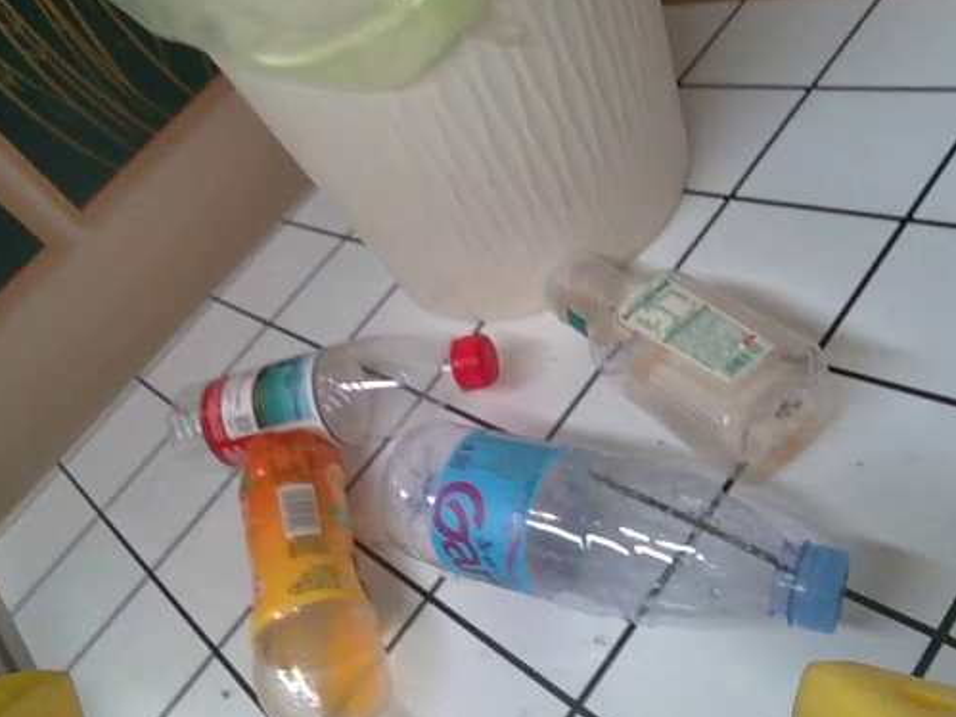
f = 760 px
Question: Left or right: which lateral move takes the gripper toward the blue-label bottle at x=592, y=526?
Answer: right

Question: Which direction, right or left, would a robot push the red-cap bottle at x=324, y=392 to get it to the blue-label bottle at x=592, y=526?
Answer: right

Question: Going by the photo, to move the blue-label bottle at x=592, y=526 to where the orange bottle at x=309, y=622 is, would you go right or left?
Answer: left

